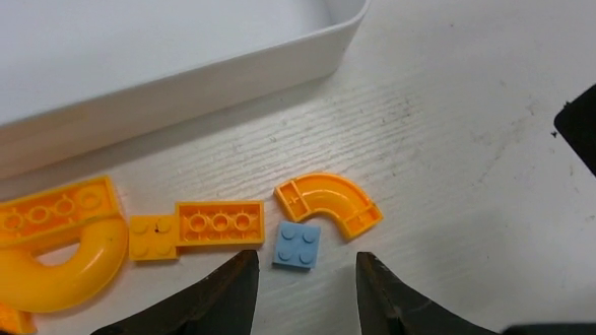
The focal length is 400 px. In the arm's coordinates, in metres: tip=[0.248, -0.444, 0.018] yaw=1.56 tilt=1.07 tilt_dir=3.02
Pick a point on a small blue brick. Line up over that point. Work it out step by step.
Small blue brick: at (296, 247)
Spot straight below the gripper: (311, 260)
Error right in the picture ~ -0.005 m
Error up in the picture ~ 0.005 m
Picture right, in the arm's axes = (cos(yaw), sin(yaw)) = (cos(1.56), sin(1.56)) = (0.011, 1.000)
Picture up, in the arm's axes = (-sin(yaw), cos(yaw)) = (-1.000, 0.011)
Move = error right * picture right + error up * picture up = -0.005 * (0.011, 1.000) + 0.005 * (-1.000, 0.011) = (-0.005, -0.005) m
New position = tip + move = (0.248, -0.444) + (-0.005, -0.005) = (0.243, -0.449) m
Length of the move = sqrt((-0.005)**2 + (-0.005)**2) = 0.007 m
Lined up to begin with (within 0.02 m)? 0.007 < 0.02, so yes
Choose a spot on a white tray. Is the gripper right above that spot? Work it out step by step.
White tray: at (116, 54)
Spot straight below the gripper: (311, 260)
Error right in the picture ~ -0.076 m
Error up in the picture ~ 0.079 m
Picture right, in the arm's axes = (cos(yaw), sin(yaw)) = (cos(1.56), sin(1.56)) = (0.011, 1.000)
Picture up, in the arm's axes = (-sin(yaw), cos(yaw)) = (-1.000, 0.011)
Move = error right * picture right + error up * picture up = -0.076 * (0.011, 1.000) + 0.079 * (-1.000, 0.011) = (-0.080, -0.075) m
New position = tip + move = (0.248, -0.444) + (-0.080, -0.075) = (0.168, -0.519) m
Length of the move = sqrt((-0.080)**2 + (-0.075)**2) = 0.110 m
Lined up (within 0.02 m)? 0.110 >= 0.02, so no
